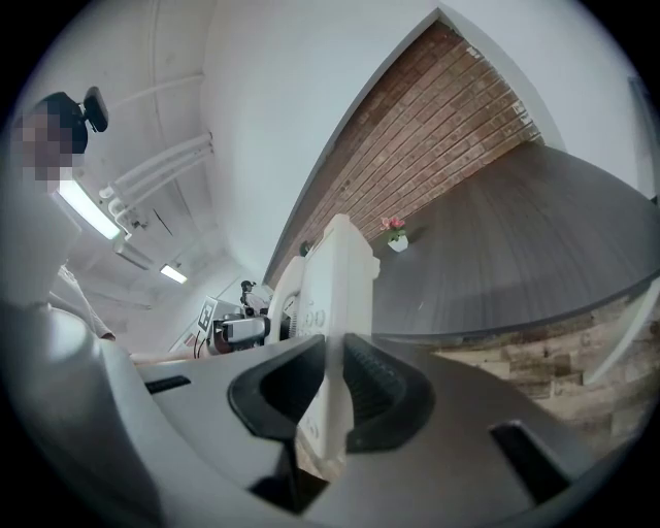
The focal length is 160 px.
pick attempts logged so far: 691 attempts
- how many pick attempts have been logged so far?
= 691 pick attempts have been logged so far.
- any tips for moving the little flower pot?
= hold the pot, not the blooms
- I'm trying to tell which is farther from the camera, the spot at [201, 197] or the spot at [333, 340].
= spot at [201, 197]
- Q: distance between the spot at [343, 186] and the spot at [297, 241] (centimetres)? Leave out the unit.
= 105.5
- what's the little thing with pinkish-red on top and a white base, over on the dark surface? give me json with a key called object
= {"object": "small potted flower"}
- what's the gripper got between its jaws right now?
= it looks to be gripping a pale, off-white plastic-looking object with some round marks on its side.
